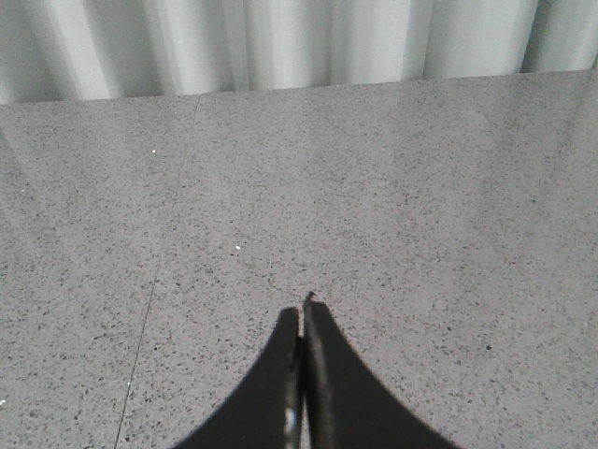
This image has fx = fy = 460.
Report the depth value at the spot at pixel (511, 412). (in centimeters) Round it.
28 cm
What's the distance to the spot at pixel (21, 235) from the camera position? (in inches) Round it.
16 in
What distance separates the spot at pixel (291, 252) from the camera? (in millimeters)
385 mm
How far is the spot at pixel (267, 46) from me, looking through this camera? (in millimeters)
596 mm
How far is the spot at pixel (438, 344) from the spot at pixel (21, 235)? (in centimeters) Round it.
36 cm
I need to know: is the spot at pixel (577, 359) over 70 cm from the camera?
No
